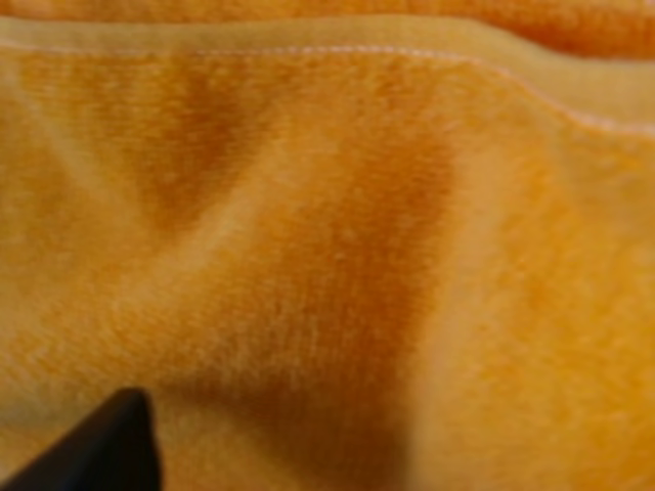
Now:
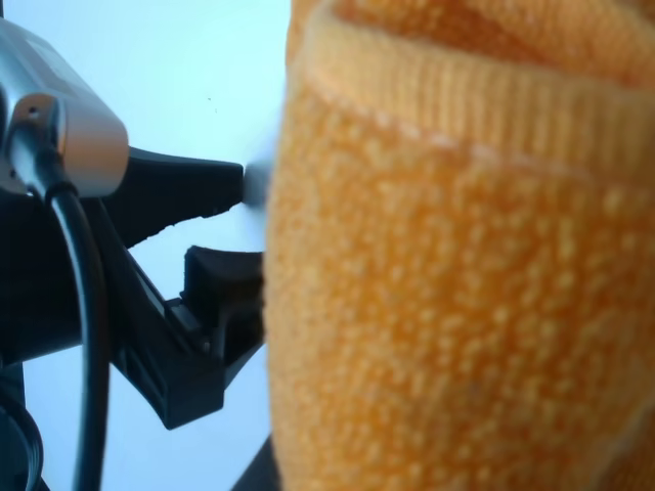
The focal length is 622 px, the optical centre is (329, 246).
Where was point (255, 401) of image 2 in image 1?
out of view
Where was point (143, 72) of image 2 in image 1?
out of view
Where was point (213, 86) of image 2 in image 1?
out of view
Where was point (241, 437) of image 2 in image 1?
out of view
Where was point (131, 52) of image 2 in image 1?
out of view
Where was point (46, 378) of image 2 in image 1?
out of view
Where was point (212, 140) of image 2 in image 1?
out of view
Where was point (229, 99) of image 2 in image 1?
out of view
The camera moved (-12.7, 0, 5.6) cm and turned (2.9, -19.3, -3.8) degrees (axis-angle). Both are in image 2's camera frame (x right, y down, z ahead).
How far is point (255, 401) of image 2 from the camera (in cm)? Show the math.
In image 1: out of view, so can't triangulate
Depth: about 31.8 cm
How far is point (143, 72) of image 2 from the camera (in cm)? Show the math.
In image 1: out of view, so can't triangulate
Depth: about 33.5 cm
